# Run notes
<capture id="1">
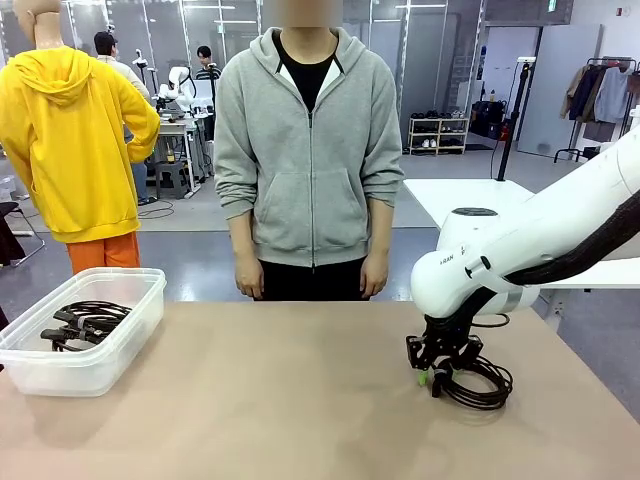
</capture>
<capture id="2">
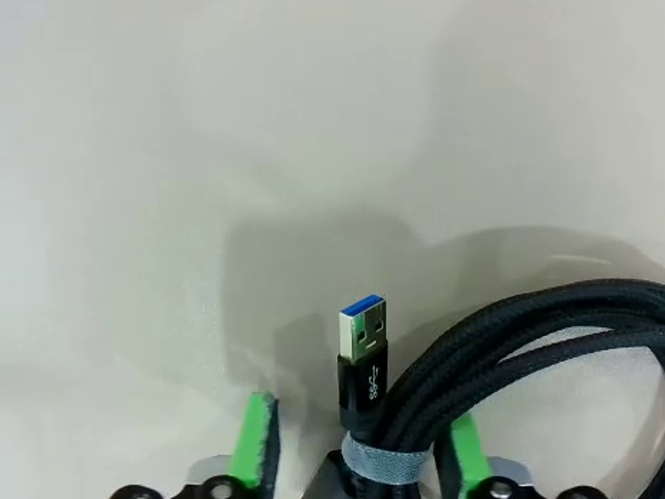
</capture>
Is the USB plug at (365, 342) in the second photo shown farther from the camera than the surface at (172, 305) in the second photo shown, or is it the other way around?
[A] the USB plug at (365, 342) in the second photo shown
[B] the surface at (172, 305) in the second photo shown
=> B
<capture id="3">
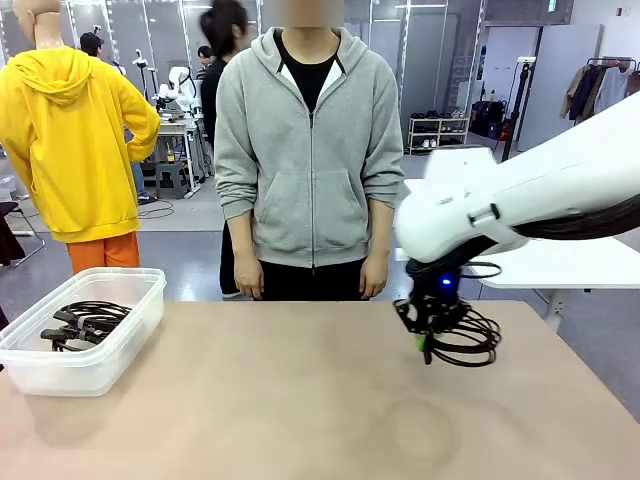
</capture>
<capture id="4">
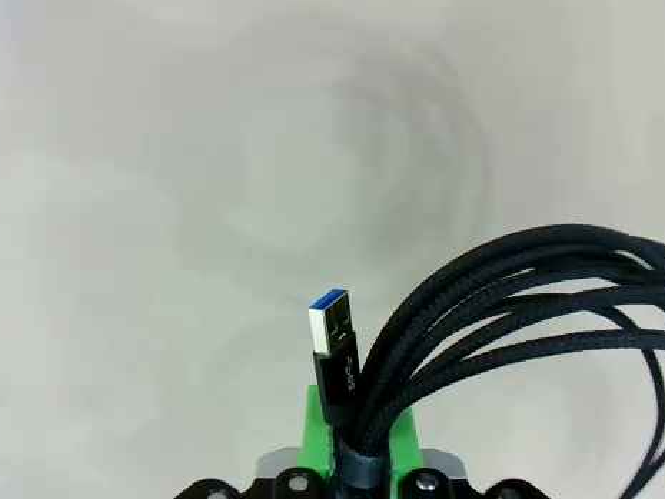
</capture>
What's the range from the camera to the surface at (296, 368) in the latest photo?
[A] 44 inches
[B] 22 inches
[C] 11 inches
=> C
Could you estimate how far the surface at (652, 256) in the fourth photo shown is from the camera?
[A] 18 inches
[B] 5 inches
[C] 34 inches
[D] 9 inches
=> B
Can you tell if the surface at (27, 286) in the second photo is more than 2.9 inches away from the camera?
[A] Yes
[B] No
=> A
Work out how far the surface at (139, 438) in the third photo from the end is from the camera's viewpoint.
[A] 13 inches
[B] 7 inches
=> B
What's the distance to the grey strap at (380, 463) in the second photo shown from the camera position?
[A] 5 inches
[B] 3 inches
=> A
